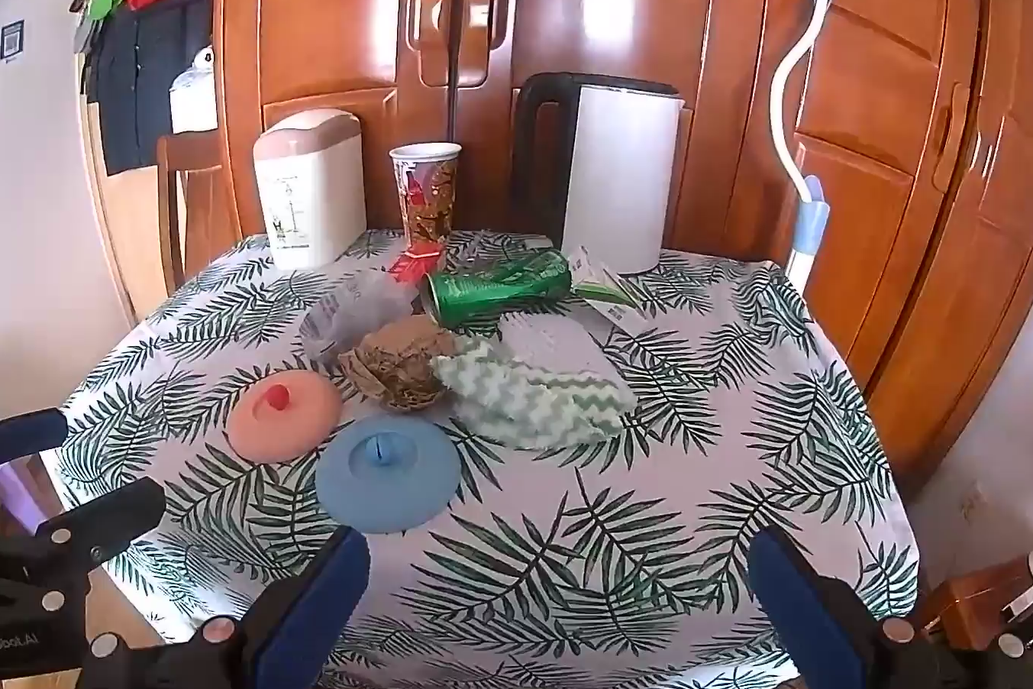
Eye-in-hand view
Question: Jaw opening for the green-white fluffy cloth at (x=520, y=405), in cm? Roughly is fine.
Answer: approximately 6 cm

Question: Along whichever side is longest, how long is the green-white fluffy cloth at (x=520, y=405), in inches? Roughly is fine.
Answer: approximately 5 in

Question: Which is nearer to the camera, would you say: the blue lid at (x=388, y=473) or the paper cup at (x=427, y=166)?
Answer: the blue lid

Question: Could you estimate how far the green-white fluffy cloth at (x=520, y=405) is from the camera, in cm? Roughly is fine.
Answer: approximately 30 cm

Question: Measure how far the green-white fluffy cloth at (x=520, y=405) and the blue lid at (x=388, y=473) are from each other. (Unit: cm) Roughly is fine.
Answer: approximately 9 cm

